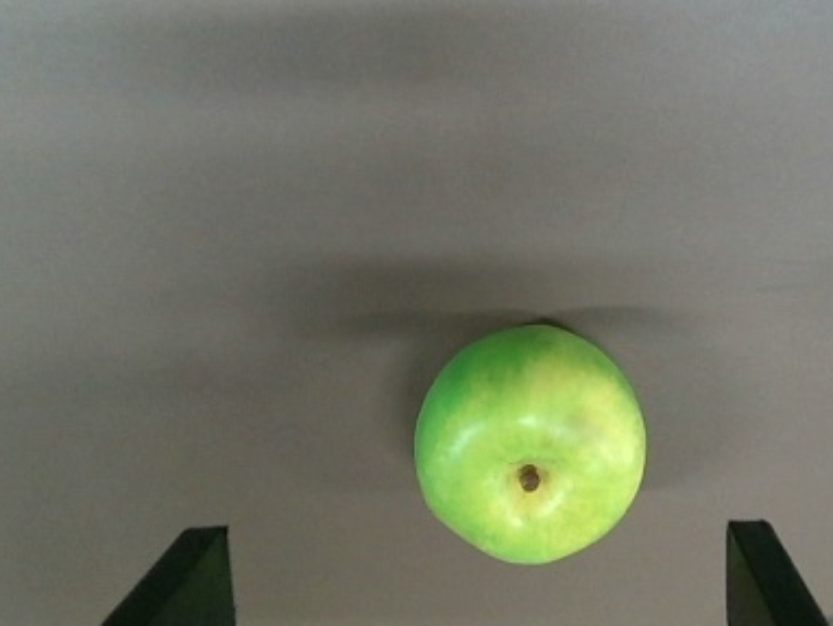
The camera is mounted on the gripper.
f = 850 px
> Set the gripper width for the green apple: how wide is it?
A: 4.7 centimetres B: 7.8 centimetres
B
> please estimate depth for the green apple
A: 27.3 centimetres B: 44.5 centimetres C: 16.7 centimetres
A
